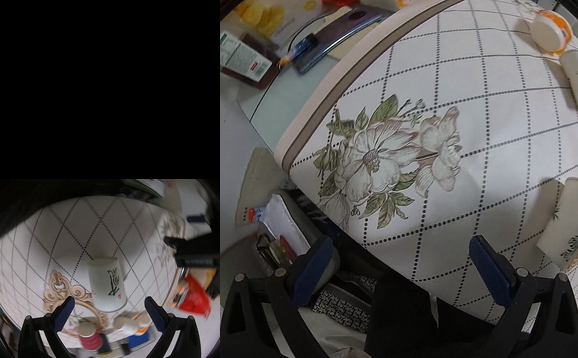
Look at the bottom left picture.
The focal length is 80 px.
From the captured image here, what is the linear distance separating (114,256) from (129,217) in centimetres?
9.1

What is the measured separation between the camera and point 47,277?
0.499 feet

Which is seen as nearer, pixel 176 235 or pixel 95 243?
pixel 95 243

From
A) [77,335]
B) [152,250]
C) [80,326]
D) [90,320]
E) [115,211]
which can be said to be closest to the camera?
[115,211]

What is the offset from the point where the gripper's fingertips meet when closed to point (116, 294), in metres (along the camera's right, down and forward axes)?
(0.011, 0.000, 0.009)

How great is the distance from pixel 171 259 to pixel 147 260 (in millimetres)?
125

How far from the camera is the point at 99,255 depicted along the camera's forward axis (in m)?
0.17

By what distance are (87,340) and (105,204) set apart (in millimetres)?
367

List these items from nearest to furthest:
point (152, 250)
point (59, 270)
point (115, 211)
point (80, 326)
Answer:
point (115, 211) < point (59, 270) < point (152, 250) < point (80, 326)

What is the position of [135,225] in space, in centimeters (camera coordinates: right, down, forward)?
(5.6, -10.2, 15.6)

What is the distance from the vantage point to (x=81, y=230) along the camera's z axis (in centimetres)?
13.4

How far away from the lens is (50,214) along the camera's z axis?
0.324ft

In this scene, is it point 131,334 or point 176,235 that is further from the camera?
point 131,334

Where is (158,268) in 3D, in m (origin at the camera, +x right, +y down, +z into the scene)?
(0.159, -0.013, 0.238)

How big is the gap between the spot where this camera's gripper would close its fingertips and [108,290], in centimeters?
1.0

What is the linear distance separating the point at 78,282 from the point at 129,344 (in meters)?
1.12

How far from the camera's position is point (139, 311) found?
0.32 meters

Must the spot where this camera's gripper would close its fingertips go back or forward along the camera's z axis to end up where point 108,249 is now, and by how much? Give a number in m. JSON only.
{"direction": "forward", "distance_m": 0.038}

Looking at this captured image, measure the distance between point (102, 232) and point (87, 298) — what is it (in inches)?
6.30

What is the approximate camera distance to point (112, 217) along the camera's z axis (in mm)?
138

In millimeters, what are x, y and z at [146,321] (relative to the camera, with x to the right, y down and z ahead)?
(161, 209, 296)

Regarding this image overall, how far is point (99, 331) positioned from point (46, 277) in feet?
1.03

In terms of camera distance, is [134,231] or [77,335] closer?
[134,231]

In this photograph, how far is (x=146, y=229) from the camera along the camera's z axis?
0.546ft

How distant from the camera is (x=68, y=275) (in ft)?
0.54

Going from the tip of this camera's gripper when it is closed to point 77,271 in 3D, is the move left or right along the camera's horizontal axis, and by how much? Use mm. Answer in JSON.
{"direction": "left", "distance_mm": 66}

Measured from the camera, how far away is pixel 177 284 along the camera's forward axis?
12.45 inches
